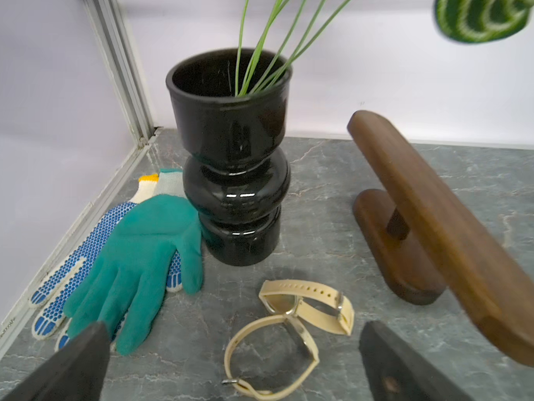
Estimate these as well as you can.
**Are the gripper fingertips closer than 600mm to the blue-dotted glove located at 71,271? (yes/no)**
Yes

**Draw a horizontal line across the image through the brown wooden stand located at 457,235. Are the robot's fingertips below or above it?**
Below

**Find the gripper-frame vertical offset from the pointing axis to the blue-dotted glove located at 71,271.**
Down: 117mm

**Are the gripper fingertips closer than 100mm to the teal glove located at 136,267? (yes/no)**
No

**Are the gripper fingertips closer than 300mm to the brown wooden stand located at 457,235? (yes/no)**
Yes

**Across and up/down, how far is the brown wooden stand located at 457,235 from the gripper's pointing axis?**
Right: 166mm; down: 25mm

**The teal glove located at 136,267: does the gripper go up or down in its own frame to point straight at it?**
Down

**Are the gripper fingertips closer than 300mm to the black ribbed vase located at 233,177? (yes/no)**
Yes

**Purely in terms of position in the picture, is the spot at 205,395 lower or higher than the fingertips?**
Lower

